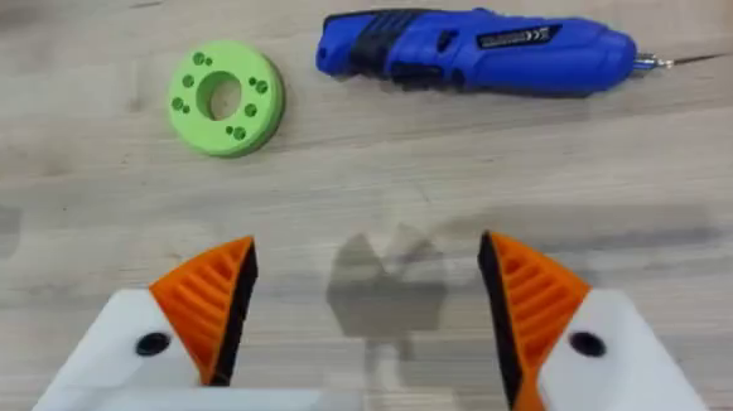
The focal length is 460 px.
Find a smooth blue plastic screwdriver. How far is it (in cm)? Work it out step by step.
Position in the image: (474, 49)
Edges: (320, 39), (673, 62)
Size in the image = √((673 - 320)² + (62 - 39)²) = 354 px
Actual size ≈ 24.0 cm
Depth = focal length × actual size / size in the image = 460 × 24.0 / 354 = 31.2 cm
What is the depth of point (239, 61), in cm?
35.0
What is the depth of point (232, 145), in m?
0.347
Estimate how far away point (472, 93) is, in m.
0.336
